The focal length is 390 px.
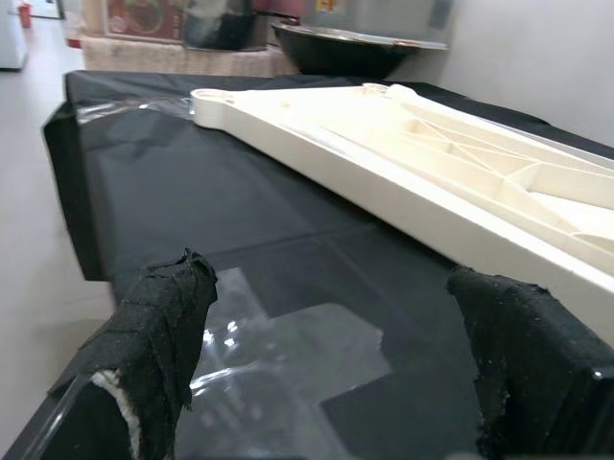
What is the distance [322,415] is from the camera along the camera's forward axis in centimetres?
16.7

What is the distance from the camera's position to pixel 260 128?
0.402 meters

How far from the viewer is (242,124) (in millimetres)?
422

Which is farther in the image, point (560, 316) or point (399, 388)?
point (399, 388)

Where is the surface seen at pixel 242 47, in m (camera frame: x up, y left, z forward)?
(0.475, 0.179, 1.009)

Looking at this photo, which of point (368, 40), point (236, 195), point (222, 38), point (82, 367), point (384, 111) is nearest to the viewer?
point (82, 367)

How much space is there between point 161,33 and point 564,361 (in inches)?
41.54

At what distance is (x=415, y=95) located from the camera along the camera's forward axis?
1.935 feet

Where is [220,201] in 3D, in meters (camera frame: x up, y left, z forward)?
(0.023, 0.073, 0.313)

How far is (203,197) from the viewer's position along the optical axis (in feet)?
1.034

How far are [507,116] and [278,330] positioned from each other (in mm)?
715

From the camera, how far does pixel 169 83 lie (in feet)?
1.972

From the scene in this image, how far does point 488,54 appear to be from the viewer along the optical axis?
81.1cm

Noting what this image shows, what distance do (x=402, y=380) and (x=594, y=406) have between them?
0.139 metres

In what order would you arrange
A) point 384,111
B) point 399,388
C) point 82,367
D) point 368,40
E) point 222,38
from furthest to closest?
point 222,38 → point 368,40 → point 384,111 → point 399,388 → point 82,367

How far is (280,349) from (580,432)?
150mm

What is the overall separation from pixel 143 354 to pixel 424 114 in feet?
1.803

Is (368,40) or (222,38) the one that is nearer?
(368,40)

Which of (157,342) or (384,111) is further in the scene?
(384,111)

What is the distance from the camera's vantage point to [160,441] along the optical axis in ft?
0.231

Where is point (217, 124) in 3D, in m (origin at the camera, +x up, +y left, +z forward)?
(0.122, 0.108, 0.449)

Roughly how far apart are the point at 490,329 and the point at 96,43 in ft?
3.330

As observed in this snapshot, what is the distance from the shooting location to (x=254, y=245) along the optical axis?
0.268 metres
